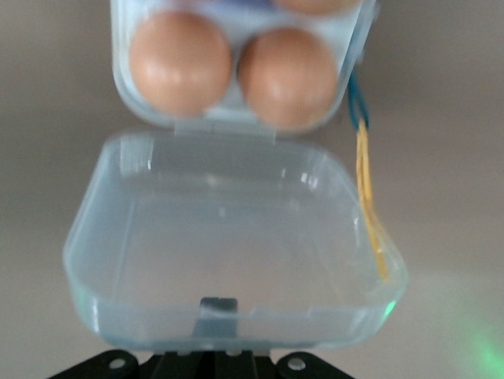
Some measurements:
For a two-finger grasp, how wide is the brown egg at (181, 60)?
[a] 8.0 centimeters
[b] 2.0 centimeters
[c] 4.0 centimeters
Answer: c
